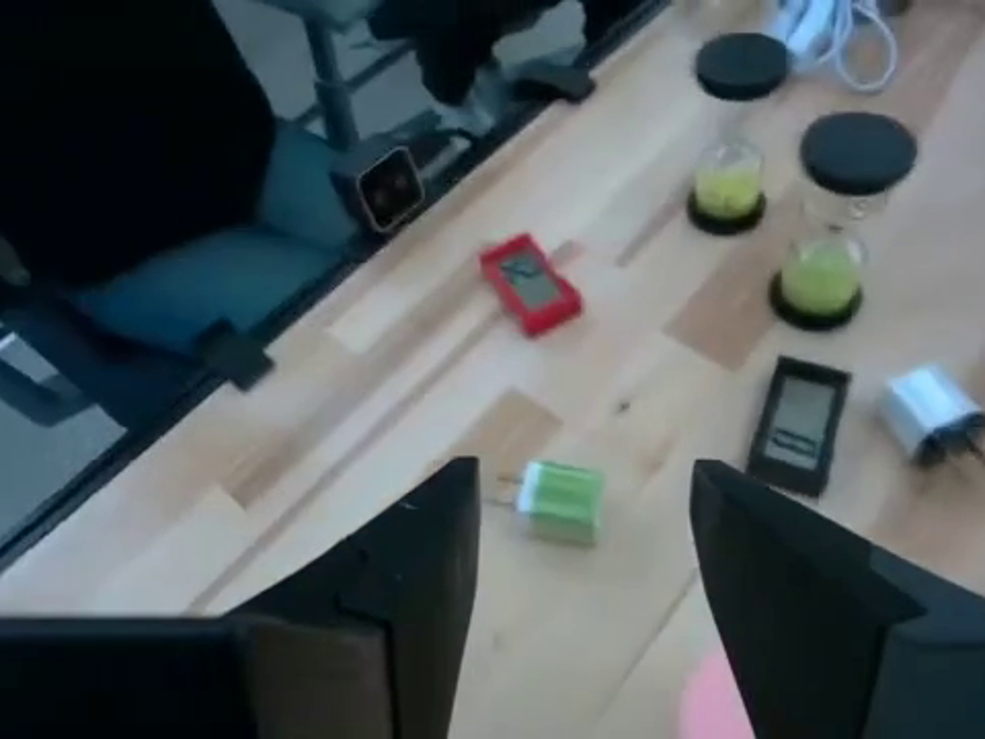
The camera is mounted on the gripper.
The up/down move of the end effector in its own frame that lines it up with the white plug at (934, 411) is 0.058 meters down.
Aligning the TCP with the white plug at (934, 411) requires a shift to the right.
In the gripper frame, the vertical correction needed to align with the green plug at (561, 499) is 0.094 meters down.
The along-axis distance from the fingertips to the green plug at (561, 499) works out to 0.152 meters.
